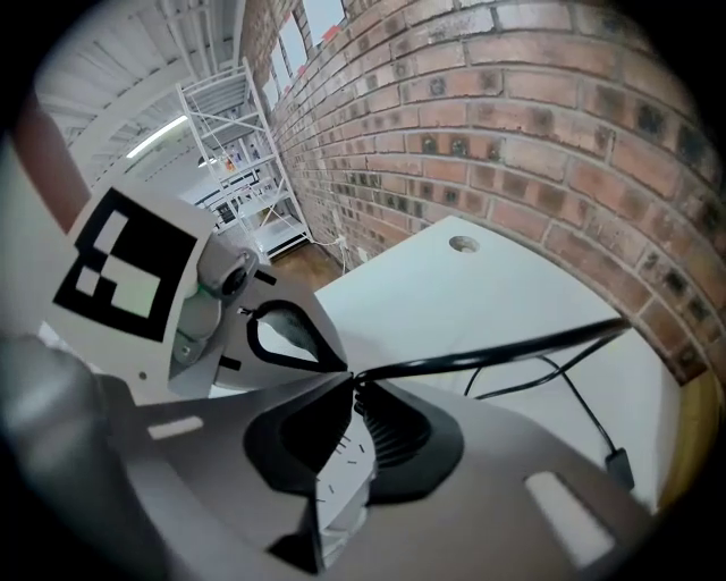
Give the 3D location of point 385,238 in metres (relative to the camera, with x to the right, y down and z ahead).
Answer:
(0.096, -0.206, 0.690)

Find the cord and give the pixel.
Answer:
[499,353]

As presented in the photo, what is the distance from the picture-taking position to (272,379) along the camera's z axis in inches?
4.03

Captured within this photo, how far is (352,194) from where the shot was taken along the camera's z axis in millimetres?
709

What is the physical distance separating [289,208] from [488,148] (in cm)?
246.5

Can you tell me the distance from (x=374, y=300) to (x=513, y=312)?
194 millimetres

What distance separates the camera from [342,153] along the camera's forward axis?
58.9 cm

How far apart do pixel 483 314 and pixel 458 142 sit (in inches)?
13.15

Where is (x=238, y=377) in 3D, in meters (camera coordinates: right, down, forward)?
(-0.077, 0.055, 0.086)

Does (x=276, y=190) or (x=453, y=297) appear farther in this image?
(x=276, y=190)

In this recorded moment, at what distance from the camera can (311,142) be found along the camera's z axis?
722 millimetres

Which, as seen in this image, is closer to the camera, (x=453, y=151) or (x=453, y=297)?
(x=453, y=297)

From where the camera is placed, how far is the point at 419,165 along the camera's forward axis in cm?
36.6

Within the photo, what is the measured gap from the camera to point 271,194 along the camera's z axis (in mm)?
1576

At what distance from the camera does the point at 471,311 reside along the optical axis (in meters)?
0.201

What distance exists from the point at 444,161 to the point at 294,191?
5.500ft

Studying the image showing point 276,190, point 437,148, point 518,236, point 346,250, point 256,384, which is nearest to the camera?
point 256,384

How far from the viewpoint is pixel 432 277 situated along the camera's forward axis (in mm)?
253
